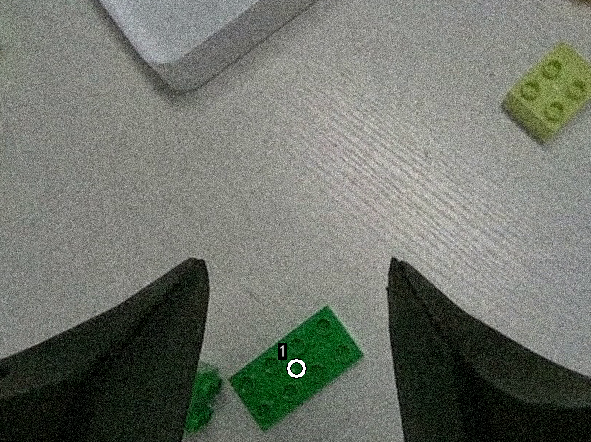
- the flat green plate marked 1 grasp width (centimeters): 3.2
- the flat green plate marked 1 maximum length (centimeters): 6.4
